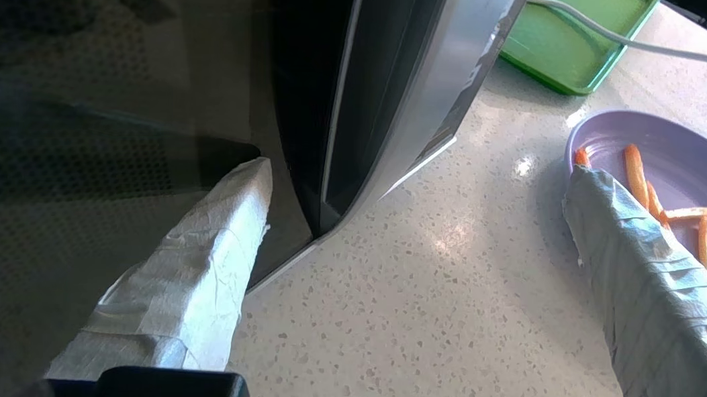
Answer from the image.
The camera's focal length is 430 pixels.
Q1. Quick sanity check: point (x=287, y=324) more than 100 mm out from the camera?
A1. Yes.

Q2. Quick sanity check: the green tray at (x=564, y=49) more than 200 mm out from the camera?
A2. Yes.

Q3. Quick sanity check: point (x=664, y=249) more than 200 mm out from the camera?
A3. No.

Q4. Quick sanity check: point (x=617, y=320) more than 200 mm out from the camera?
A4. No.

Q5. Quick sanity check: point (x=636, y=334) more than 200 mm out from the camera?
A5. No.

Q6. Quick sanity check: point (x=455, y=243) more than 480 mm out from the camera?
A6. No.

